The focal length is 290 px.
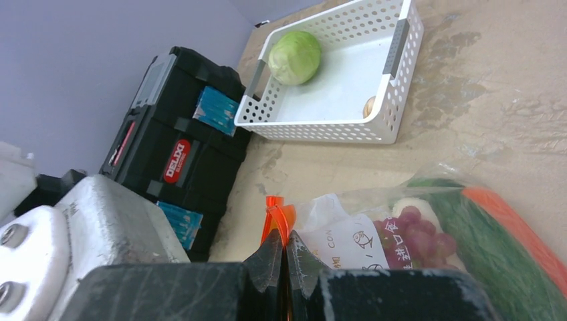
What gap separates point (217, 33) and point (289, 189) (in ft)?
1.75

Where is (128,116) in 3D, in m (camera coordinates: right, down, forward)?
(-0.328, -0.098, 0.588)

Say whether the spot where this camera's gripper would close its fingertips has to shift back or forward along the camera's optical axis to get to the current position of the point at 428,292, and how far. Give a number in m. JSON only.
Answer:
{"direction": "back", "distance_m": 0.115}

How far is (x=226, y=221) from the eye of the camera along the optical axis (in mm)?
584

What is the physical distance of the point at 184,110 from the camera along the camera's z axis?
0.51 metres

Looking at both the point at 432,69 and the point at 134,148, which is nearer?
the point at 432,69

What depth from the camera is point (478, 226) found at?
0.27 meters

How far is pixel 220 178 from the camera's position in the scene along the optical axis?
57.3cm

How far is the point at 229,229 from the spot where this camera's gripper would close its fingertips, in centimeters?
44.6

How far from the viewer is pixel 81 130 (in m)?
0.60

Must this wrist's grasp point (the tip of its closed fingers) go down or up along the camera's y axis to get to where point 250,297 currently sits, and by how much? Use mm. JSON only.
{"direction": "up", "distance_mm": 18}

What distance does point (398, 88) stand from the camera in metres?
0.38

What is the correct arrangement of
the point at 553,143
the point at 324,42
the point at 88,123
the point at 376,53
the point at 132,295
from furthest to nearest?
the point at 88,123
the point at 324,42
the point at 376,53
the point at 553,143
the point at 132,295

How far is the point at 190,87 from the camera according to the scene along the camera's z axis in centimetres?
51.8

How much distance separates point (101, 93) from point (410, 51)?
0.61 m

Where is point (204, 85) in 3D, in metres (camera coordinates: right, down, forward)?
(-0.155, -0.143, 0.530)

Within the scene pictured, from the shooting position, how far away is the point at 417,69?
1.363 ft

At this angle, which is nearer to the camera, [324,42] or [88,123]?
[324,42]

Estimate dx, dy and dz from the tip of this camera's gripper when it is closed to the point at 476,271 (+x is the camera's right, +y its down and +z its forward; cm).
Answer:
(16.7, 5.8, 10.5)

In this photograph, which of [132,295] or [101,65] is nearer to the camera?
[132,295]

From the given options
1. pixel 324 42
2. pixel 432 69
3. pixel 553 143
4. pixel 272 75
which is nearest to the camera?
pixel 553 143

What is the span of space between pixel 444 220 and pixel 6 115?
0.72 metres

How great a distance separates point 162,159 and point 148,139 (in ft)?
0.13

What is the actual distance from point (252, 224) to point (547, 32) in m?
0.48

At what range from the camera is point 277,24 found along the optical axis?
2.518 feet

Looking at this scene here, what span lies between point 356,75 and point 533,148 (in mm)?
274

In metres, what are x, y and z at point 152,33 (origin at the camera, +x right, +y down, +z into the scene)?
(-0.321, -0.308, 0.677)
